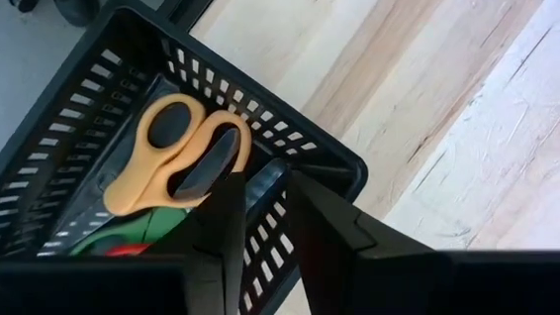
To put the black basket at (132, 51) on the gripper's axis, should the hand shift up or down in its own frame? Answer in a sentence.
Go up.
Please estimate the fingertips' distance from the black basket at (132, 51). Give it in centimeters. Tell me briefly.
Estimated at 8.0cm.
